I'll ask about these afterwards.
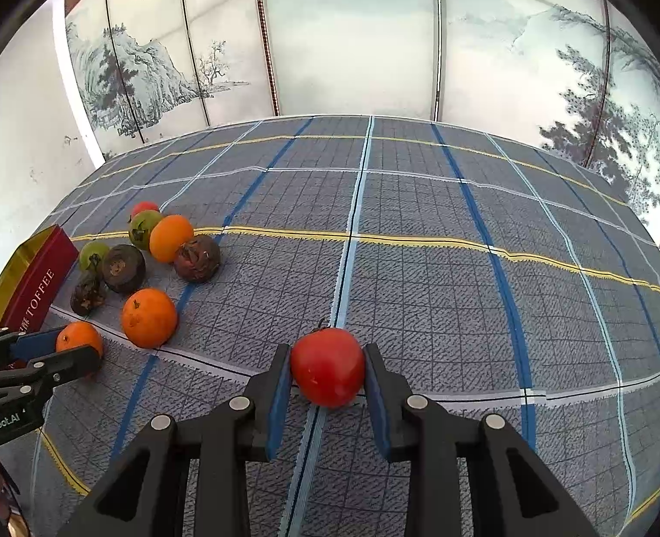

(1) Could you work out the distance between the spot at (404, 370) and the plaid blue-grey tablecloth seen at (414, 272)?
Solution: Looks like 6.5 cm.
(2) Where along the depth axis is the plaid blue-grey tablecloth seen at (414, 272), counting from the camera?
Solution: About 16.1 cm.
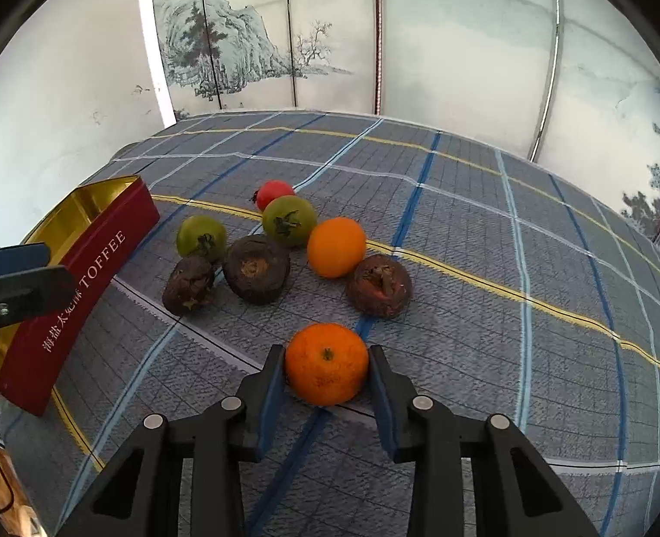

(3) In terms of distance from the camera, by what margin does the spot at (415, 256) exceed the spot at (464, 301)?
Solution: That's about 2.6 cm.
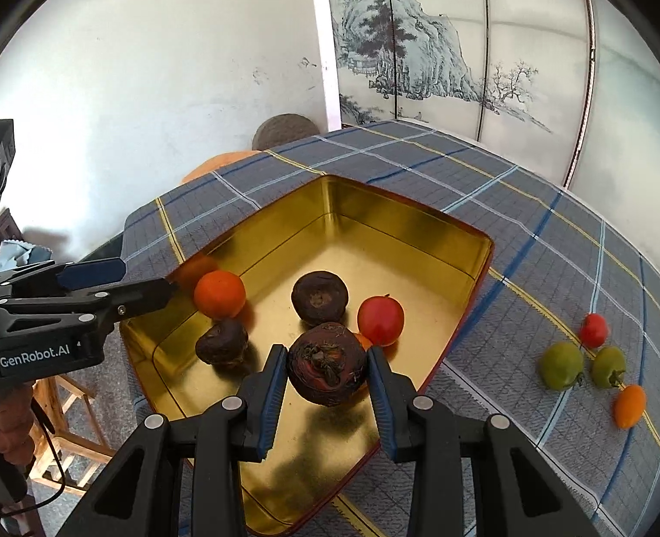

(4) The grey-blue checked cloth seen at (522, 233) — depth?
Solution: Around 25.3 cm.
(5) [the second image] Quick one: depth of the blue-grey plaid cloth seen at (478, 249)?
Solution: Its depth is about 18.3 cm.
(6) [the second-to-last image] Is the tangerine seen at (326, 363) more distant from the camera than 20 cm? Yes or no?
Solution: No
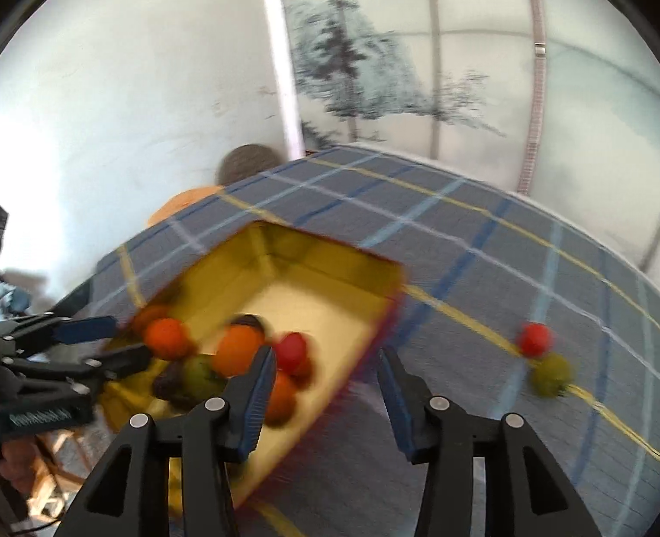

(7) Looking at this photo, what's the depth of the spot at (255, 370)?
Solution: Its depth is about 9.0 cm.
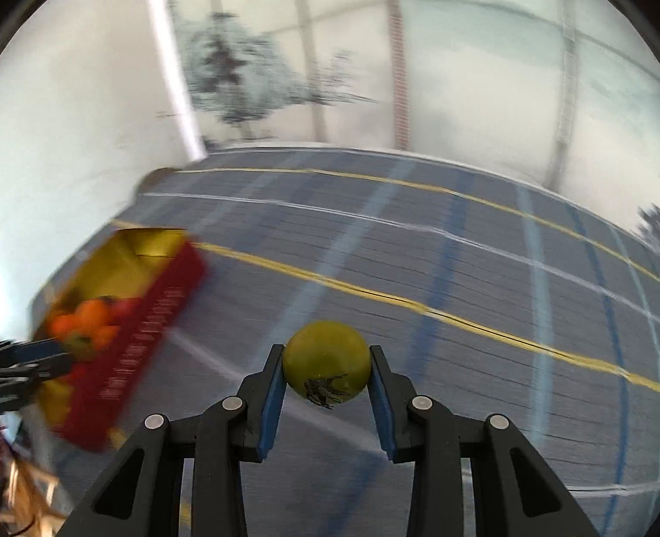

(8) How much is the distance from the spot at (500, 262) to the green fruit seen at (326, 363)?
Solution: My estimate is 22.2 cm.
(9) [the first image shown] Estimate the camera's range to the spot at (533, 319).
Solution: The camera is 12.8 cm from the spot at (533, 319).
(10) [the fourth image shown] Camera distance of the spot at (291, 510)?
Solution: 11.3 cm, roughly.
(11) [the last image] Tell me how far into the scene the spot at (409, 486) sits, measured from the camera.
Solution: Somewhere near 10.6 cm.
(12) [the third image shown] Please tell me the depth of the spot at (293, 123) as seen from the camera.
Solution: Close to 144.7 cm.
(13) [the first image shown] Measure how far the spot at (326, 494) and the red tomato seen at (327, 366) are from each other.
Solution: Estimated: 5.9 cm.
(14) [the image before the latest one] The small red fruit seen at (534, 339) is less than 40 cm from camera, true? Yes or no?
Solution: Yes
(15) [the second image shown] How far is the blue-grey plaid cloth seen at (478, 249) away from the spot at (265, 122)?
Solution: About 41.5 cm, straight-line.
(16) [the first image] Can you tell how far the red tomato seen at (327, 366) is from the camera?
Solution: I'd estimate 9.7 cm.
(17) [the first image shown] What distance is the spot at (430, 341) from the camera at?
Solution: The depth is 12.8 cm.
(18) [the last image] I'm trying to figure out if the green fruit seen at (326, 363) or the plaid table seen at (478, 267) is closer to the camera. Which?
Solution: The green fruit is closer.
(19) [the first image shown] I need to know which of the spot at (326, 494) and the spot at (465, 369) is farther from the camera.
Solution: The spot at (465, 369) is the farther one.
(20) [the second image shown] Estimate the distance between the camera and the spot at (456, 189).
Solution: Looks like 24.4 cm.
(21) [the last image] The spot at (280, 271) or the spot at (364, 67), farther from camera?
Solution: I think the spot at (364, 67).
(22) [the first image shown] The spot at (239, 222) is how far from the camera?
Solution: Roughly 20.9 cm.
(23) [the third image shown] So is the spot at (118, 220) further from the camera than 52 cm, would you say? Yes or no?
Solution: Yes
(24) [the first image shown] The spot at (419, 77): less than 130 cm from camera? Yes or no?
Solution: Yes
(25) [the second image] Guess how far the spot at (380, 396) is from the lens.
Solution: 8.3 cm, roughly.
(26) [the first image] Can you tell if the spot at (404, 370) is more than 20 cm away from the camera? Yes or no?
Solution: No
